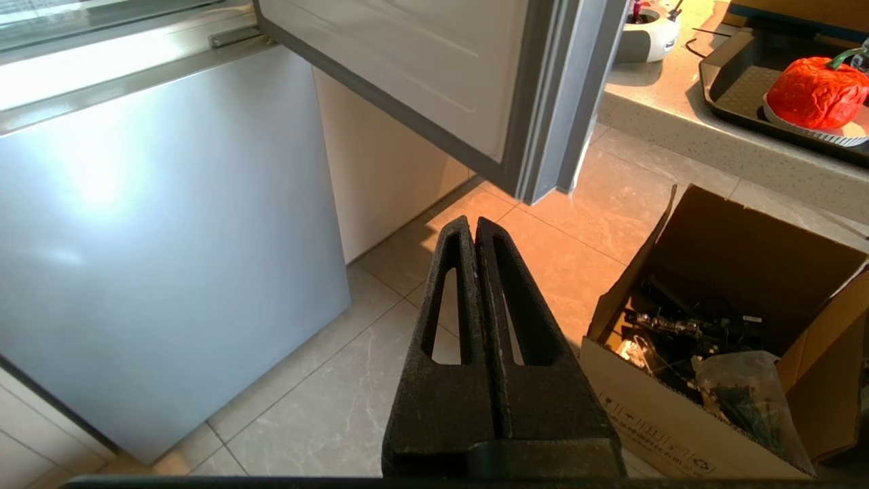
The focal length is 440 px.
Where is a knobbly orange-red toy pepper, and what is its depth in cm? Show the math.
Location: (816, 96)
Edge pixels: (813, 57), (826, 128)
Size in the image = sqrt((826 - 813)^2 + (128 - 57)^2) = 72 px
Actual size: about 7.3 cm
Distance from the camera = focal length * actual size / size in the image = 440 * 7.3 / 72 = 44.6 cm
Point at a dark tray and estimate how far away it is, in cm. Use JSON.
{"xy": [743, 66], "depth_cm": 52.1}
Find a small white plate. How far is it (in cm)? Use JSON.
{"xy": [849, 136], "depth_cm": 41.1}
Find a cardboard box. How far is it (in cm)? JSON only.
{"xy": [725, 252], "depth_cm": 102.1}
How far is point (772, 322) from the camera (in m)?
1.02
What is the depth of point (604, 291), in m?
1.28
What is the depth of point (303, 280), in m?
1.01
